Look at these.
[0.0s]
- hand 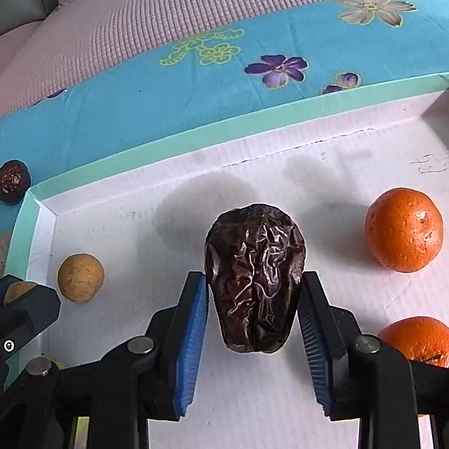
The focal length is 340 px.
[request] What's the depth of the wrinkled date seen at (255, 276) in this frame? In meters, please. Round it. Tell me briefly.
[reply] Its depth is about 0.11m.
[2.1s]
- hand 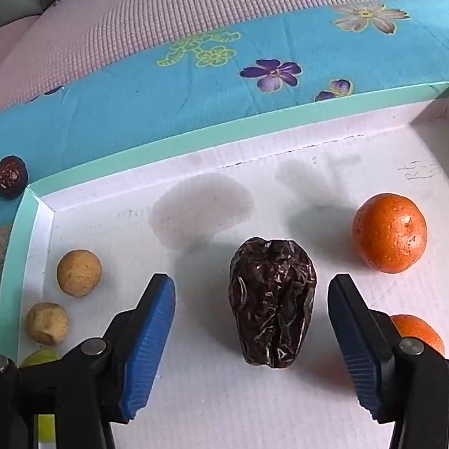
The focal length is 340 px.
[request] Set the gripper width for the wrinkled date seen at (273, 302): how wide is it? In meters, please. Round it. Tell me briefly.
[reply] 0.03m wide.
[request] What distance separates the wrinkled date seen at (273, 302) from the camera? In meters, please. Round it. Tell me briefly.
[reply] Somewhere near 0.13m.
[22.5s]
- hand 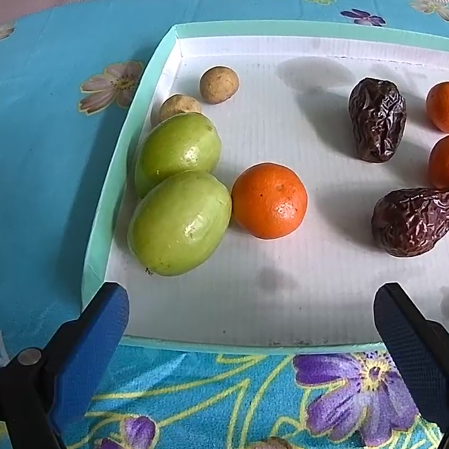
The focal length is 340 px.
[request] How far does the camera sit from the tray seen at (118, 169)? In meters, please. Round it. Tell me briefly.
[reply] The tray seen at (118, 169) sits about 0.17m away.
